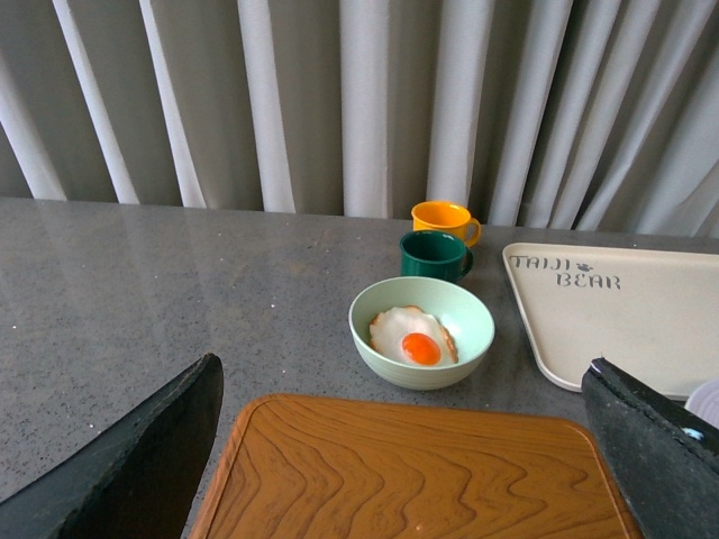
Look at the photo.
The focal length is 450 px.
Taking depth into account, the spot at pixel (x=293, y=67) and the spot at pixel (x=449, y=99) are 21.2 centimeters apart.
Between the spot at pixel (x=619, y=199) and the spot at pixel (x=324, y=197), the distance is 45.7 centimeters.
Checking the spot at pixel (x=653, y=344) against the spot at pixel (x=153, y=498), the one with less depth is the spot at pixel (x=153, y=498).
Measured in 3D, the distance from the spot at pixel (x=653, y=344) to the spot at pixel (x=153, y=498) is 52.5 centimeters.
In this photo, of the spot at pixel (x=324, y=197) and the spot at pixel (x=449, y=99), the one closer to the camera is the spot at pixel (x=449, y=99).
The camera sees the spot at pixel (x=619, y=199) at a depth of 67.4 centimeters.
The spot at pixel (x=293, y=67) has a depth from the camera of 59.5 centimeters.
